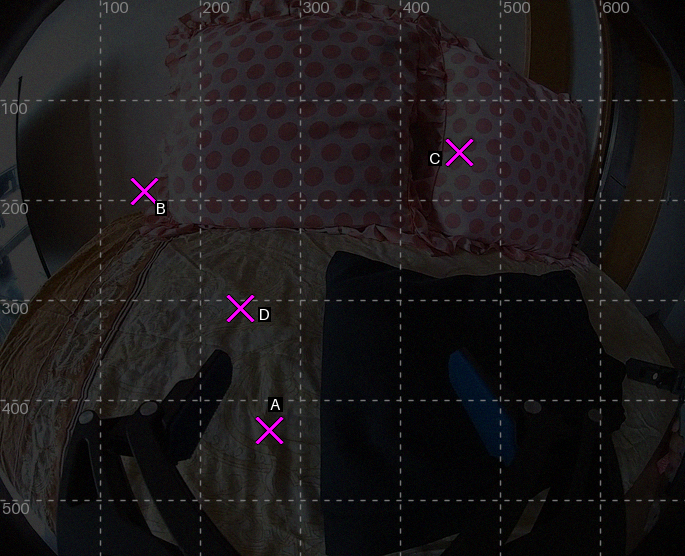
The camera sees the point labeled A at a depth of 6.4 inches.
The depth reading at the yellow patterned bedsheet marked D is 10.2 inches.
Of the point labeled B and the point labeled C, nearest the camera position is the point labeled C.
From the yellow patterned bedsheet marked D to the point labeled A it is 5.3 inches.
